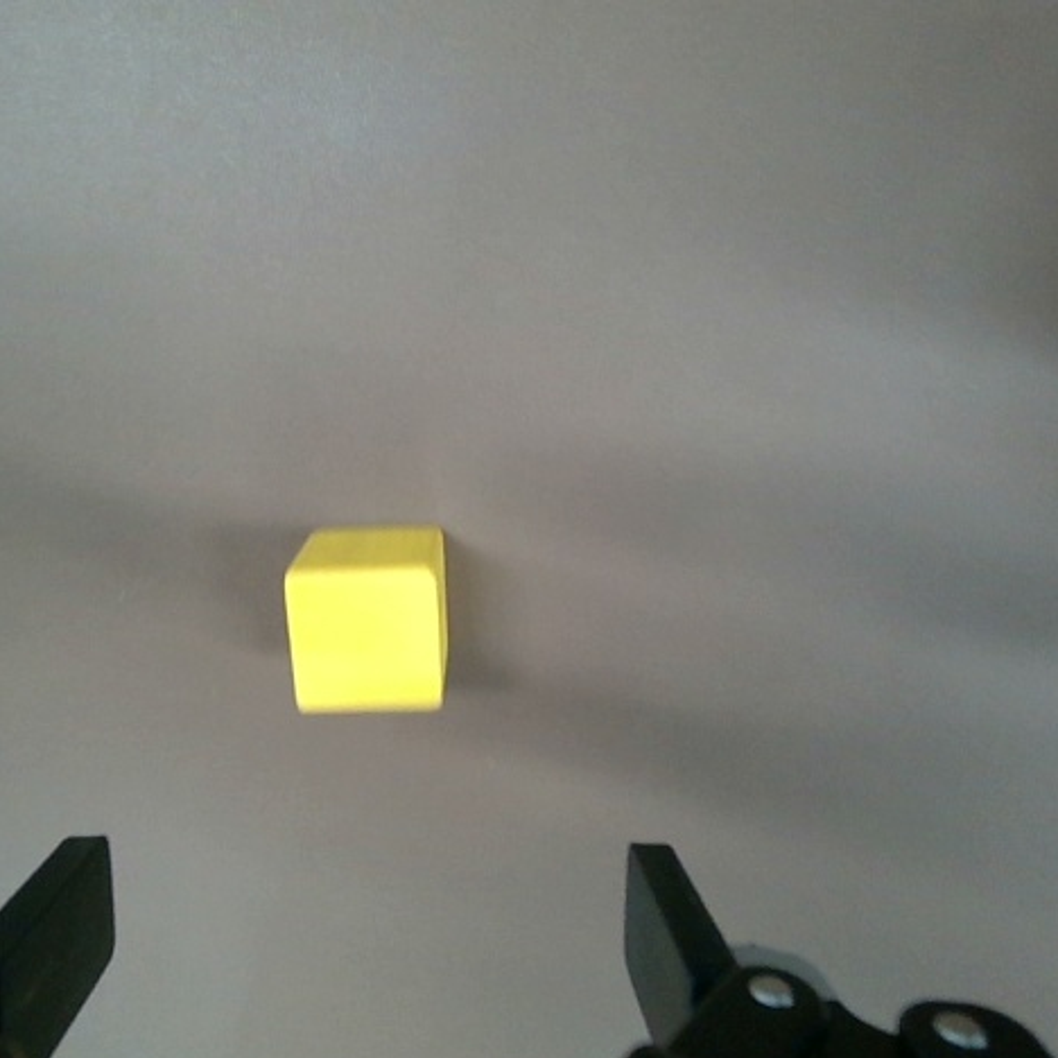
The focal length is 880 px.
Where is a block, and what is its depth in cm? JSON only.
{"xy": [367, 618], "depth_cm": 28.2}
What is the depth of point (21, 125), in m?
0.293
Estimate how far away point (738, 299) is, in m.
0.292
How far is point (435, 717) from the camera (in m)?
0.346
